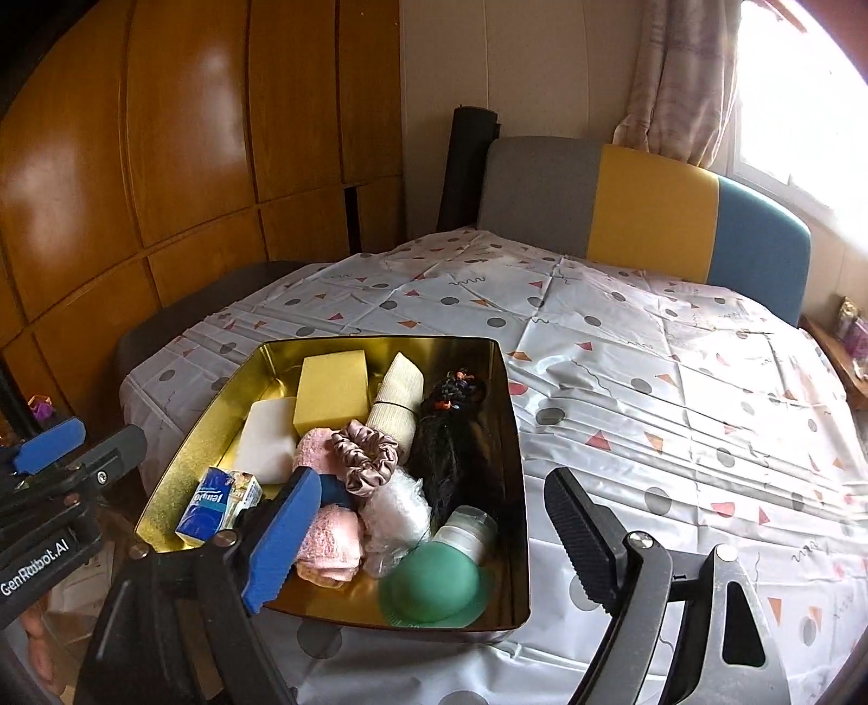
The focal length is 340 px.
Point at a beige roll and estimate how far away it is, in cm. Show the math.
Position in the image: (396, 407)
Endpoints: (373, 401), (415, 412)
Apparent size = √((415 - 373)² + (412 - 401)²) = 43 px
True size ≈ 3.7 cm
Depth = focal length × true size / apparent size = 340 × 3.7 / 43 = 29.3 cm
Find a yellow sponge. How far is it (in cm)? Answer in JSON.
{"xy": [331, 391], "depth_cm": 30.3}
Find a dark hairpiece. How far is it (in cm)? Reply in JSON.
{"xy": [453, 450], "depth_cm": 23.3}
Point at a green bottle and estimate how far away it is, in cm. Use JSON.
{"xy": [434, 589], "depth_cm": 15.8}
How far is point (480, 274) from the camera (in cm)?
60.2
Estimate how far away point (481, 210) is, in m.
0.986
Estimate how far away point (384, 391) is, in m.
0.291
